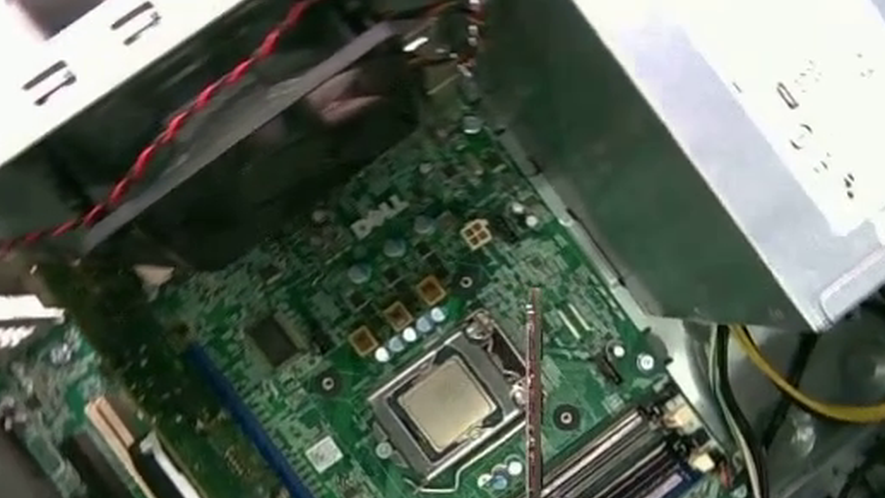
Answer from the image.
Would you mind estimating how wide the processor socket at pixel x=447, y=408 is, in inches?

Roughly 2.6 inches

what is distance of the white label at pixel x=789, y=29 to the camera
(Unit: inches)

Roughly 6.6 inches

